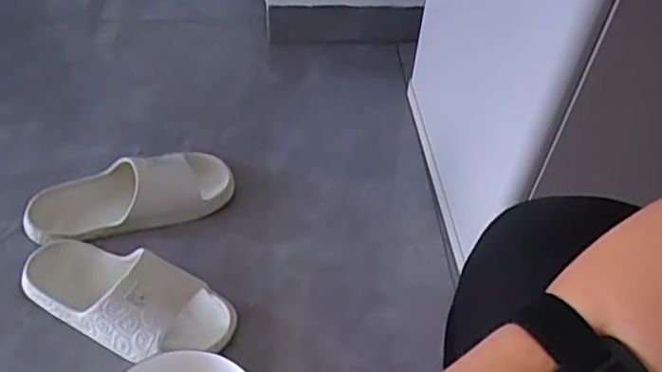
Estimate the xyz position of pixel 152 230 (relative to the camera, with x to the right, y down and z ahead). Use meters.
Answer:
(-0.236, 0.058, 0.839)

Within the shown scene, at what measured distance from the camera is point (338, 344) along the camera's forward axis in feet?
2.52

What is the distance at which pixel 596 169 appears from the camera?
0.64m

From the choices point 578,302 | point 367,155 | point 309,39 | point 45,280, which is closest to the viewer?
point 578,302

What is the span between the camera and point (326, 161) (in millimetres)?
988

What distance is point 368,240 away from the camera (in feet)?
2.94

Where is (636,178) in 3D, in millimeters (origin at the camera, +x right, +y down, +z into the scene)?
(311, -7, 647)

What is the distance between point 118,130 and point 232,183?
25.0 cm

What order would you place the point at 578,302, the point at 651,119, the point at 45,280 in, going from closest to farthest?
the point at 578,302 → the point at 651,119 → the point at 45,280

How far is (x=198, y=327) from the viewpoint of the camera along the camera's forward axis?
2.419ft

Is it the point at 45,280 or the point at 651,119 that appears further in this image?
the point at 45,280

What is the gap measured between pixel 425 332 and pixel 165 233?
355 millimetres

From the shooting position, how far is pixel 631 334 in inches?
9.53

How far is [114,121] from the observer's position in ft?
3.39

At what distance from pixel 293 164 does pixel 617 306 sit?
0.74 metres

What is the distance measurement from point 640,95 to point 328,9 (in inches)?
27.24

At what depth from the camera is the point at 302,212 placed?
91.5cm

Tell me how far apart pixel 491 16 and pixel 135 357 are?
0.53m

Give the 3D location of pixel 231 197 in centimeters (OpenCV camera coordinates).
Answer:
(-14.0, 1.7, 89.6)

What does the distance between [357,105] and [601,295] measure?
0.85m

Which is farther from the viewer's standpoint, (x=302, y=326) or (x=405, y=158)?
(x=405, y=158)

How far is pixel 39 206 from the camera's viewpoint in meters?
0.85

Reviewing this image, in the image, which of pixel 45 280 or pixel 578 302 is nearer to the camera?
pixel 578 302
